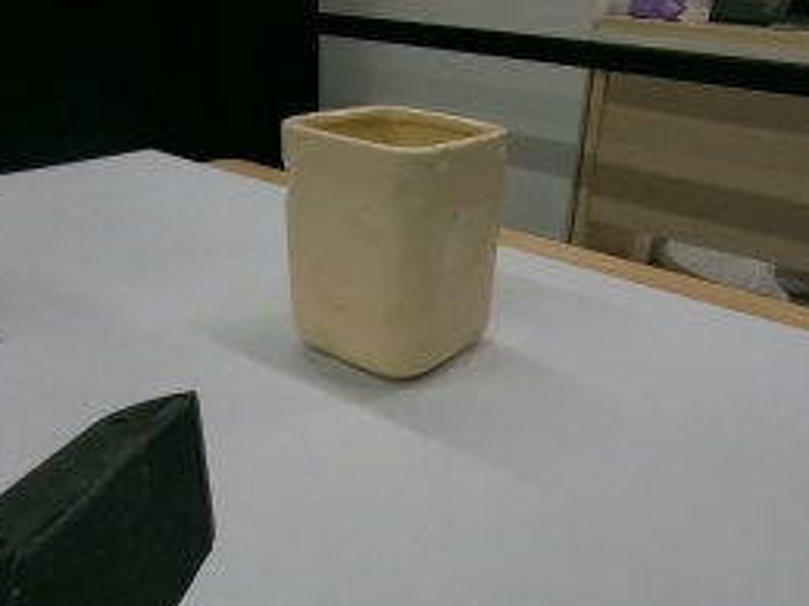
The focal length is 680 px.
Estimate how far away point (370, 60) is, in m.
1.715
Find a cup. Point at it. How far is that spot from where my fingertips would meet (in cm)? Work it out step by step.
Where the fingertips would meet: pixel (518, 414), depth ≈ 11.2 cm
Cup: pixel (392, 235), depth ≈ 27.7 cm
Forward = object depth − fingertip depth = 27.7 − 11.2 = 16.5 cm
Right of the fingertips ≈ -3.8 cm
Down from the fingertips ≈ -6.3 cm
Distance = √(forward² + right² + down²) = √(16.5² + (-3.8)² + (-6.3)²) = 18.1 cm
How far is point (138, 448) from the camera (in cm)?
7.5
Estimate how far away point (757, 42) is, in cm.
121.0
